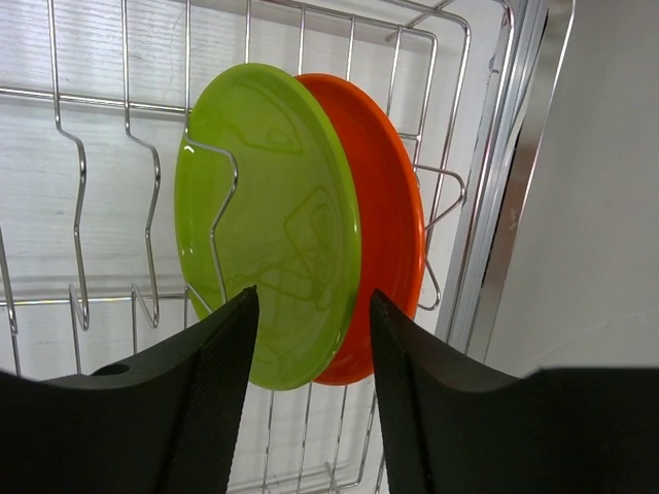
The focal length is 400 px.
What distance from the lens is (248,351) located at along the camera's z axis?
13.1 cm

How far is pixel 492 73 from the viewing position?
30.1cm

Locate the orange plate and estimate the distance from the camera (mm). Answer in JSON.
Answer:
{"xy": [386, 216], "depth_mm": 154}

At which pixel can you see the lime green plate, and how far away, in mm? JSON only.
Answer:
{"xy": [268, 226], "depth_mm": 181}

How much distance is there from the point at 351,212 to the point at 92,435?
102 mm

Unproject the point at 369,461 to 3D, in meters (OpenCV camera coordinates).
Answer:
(0.038, 0.204, 0.391)

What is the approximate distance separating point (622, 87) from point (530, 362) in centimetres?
25.1

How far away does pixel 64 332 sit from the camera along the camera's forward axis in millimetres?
253

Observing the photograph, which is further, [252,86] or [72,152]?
[72,152]

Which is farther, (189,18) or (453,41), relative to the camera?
(453,41)

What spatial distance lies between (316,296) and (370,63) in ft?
0.586

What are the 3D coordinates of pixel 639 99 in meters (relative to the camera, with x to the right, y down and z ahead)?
(0.234, -0.116, 0.301)

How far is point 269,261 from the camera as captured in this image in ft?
0.603

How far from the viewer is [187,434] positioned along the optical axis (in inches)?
2.98

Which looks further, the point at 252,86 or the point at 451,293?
the point at 451,293

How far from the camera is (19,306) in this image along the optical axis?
0.785 ft

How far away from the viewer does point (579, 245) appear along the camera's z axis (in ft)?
1.133

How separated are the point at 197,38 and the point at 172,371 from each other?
0.214m

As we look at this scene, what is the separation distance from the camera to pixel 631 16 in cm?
30.9
